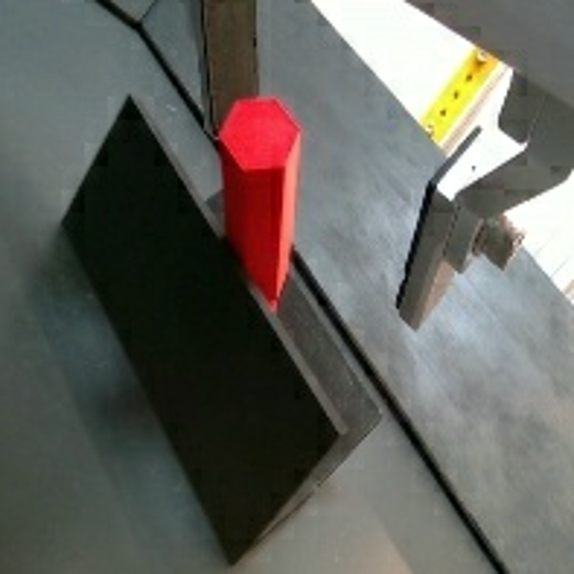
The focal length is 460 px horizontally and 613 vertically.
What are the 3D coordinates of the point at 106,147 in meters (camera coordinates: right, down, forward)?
(-0.068, -0.039, 0.170)

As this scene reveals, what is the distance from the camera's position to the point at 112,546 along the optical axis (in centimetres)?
11.4

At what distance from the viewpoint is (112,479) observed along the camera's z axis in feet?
0.415

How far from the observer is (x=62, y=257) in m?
0.168

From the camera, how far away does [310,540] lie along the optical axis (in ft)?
0.585

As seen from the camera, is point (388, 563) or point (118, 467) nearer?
point (118, 467)

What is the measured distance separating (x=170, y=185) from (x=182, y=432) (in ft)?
0.206

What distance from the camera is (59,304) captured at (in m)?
0.152

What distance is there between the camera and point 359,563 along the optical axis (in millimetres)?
194

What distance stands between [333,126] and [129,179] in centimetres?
32.2

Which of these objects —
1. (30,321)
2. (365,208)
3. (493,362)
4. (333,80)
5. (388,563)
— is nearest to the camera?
(30,321)

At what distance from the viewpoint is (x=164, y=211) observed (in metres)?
0.157

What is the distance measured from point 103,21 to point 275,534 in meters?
0.382

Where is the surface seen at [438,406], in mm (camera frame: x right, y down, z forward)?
(118, 70, 354)

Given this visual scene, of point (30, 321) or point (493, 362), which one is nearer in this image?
point (30, 321)

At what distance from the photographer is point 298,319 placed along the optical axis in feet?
0.713

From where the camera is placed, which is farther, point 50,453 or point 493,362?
point 493,362

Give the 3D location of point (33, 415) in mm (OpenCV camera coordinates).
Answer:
(-67, 25, 120)

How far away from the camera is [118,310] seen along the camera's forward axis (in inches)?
6.49

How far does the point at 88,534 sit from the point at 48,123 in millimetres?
165

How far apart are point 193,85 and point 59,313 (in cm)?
34.4

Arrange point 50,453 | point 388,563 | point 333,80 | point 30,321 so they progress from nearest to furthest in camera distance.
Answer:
point 50,453 < point 30,321 < point 388,563 < point 333,80

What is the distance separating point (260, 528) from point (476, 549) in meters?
0.239
